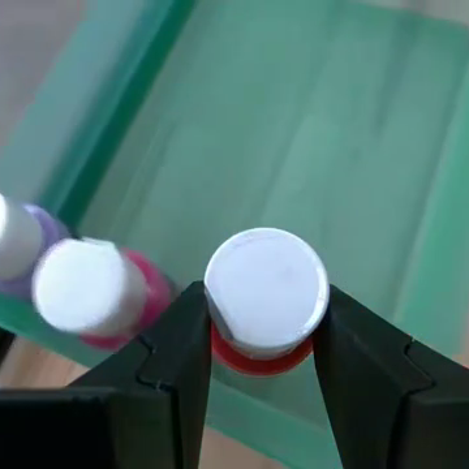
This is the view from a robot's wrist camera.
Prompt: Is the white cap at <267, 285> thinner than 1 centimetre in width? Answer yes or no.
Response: no

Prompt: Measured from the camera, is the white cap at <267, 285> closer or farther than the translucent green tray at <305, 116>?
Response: closer

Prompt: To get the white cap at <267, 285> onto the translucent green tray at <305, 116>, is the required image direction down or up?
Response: up

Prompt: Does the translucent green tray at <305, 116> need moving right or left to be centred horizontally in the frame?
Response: left

